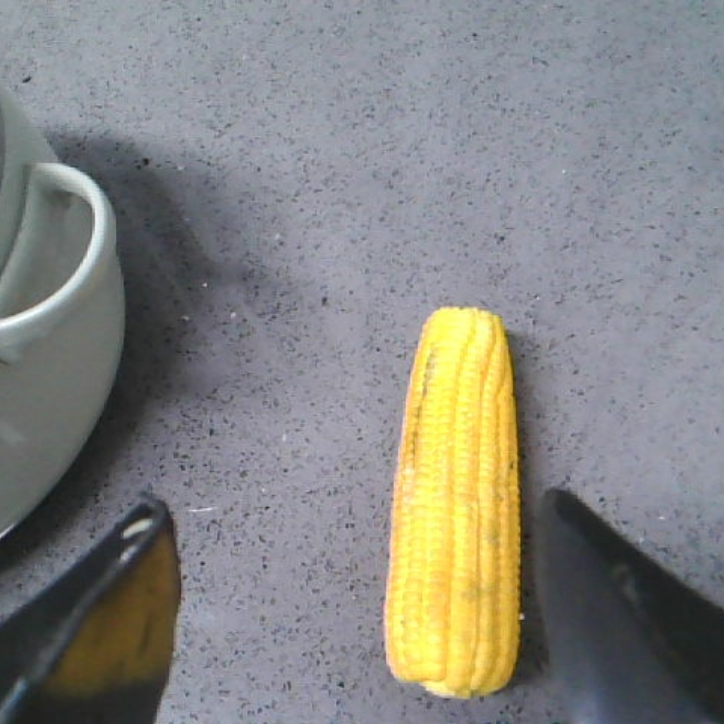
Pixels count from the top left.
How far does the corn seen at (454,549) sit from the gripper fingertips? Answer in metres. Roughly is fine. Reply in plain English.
The straight-line distance between the gripper tips and the corn seen at (454,549) is 0.17 metres.

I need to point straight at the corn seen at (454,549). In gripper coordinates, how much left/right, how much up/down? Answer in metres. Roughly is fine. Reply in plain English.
Aligning the claw with the corn seen at (454,549) in the gripper's frame takes 0.04 metres right and 0.09 metres down.

